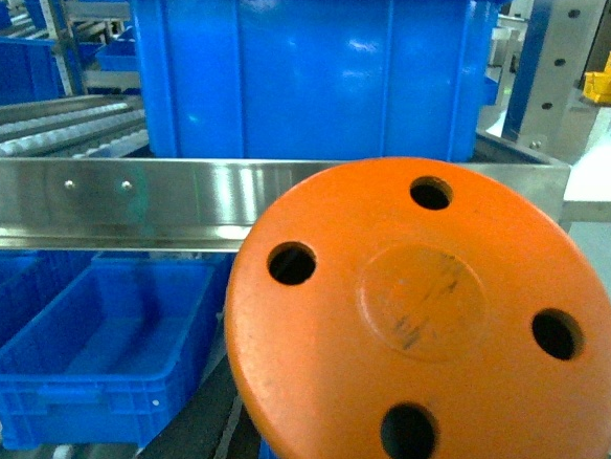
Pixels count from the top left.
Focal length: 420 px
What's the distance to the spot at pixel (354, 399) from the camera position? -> The spot at pixel (354, 399) sits 2.7 inches from the camera.
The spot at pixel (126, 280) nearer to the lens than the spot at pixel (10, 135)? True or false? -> false
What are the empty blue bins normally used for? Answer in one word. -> Storage
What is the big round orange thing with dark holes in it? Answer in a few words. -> A suction cup
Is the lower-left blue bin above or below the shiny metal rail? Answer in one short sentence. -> The blue bin is below the metal rail.
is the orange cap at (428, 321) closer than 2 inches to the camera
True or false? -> false
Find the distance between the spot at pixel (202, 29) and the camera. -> Relative to the camera, the spot at pixel (202, 29) sits at a depth of 14.3 inches.
